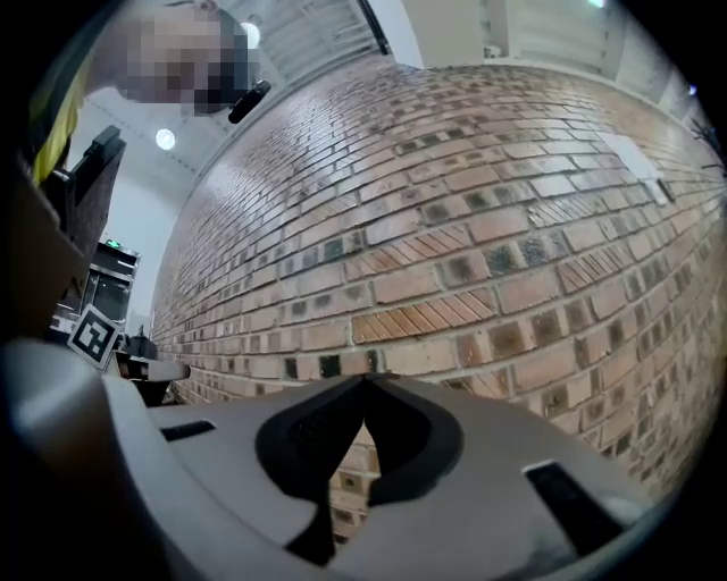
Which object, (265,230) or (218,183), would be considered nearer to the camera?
(265,230)

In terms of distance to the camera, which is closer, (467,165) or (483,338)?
(483,338)

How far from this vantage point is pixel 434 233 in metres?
0.29

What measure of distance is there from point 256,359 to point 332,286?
0.29m

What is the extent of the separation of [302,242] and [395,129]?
17.44 inches

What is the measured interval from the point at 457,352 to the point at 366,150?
554 mm

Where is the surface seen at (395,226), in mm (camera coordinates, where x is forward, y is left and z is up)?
(323, -63, 121)

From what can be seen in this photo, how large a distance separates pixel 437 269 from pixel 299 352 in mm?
315

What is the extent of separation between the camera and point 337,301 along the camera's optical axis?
0.33 metres

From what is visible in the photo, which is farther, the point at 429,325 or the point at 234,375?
the point at 234,375

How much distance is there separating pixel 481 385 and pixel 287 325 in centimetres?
38.6

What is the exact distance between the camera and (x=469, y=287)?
24.4cm

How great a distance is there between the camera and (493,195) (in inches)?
10.17

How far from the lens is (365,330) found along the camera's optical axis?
0.29 metres

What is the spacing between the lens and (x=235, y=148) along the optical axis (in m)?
1.54

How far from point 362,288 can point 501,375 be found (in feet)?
0.88

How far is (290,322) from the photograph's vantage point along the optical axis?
0.36 metres

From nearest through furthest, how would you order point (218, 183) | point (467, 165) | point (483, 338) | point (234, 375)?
point (483, 338), point (467, 165), point (234, 375), point (218, 183)

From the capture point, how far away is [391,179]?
14.16 inches

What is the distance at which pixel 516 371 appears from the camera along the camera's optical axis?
186 millimetres

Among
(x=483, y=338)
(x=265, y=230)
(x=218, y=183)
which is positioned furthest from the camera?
(x=218, y=183)

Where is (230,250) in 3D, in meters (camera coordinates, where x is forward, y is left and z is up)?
(0.602, 0.558, 0.158)

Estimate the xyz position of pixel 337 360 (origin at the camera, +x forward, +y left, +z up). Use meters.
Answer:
(0.299, 0.047, -0.133)
